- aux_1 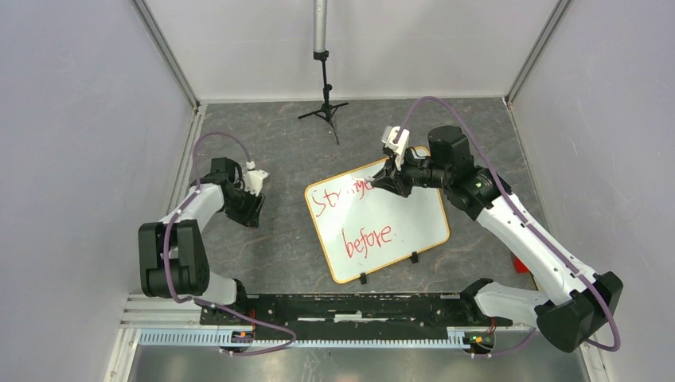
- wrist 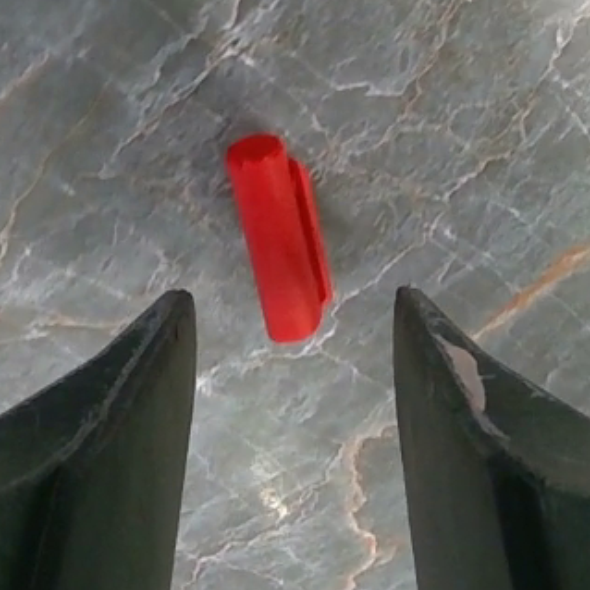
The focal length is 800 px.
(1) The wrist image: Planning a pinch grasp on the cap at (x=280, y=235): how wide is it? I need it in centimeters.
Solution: 1.5 cm
